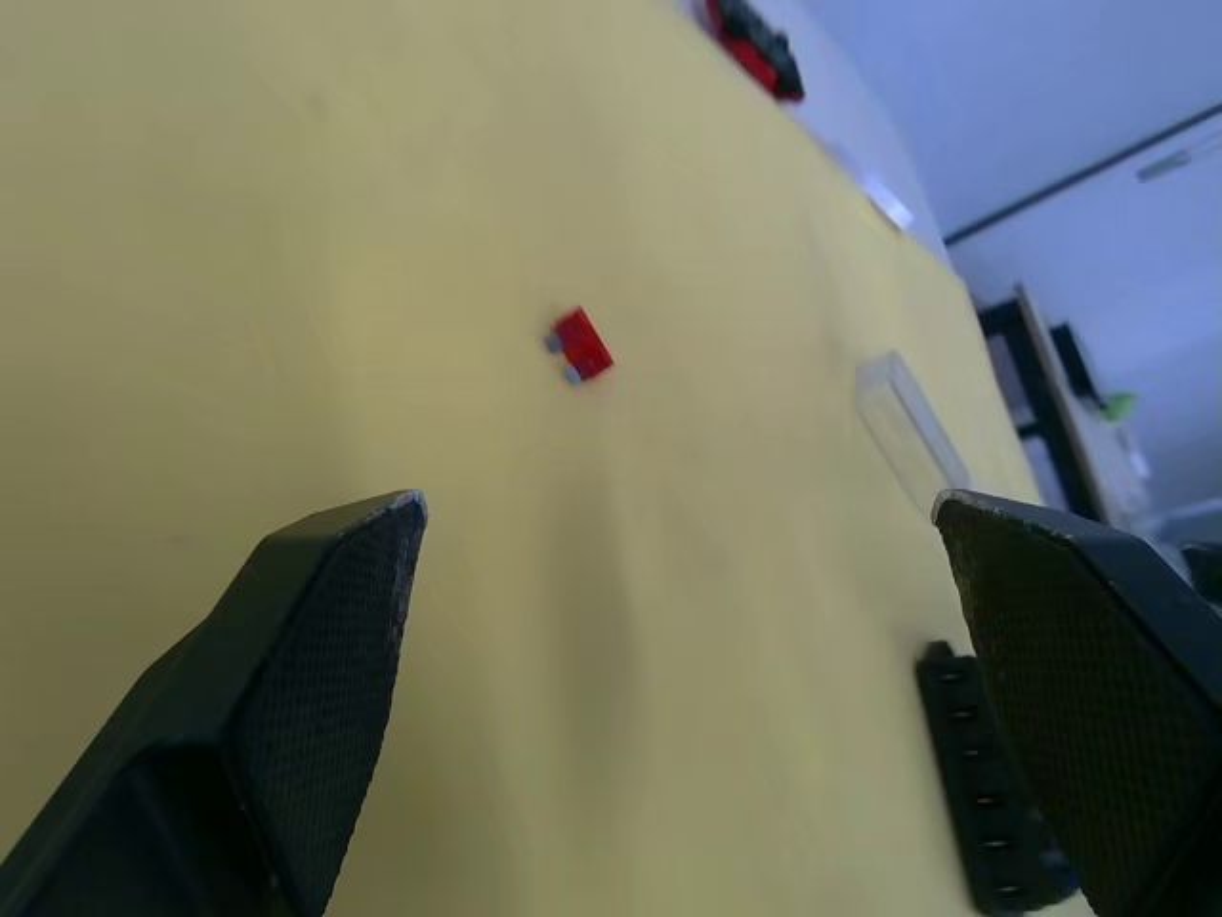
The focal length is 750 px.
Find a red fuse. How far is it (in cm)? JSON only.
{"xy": [575, 339], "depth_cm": 20.2}
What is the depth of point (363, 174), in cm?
18.1
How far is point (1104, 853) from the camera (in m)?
0.066
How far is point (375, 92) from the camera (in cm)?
19.7
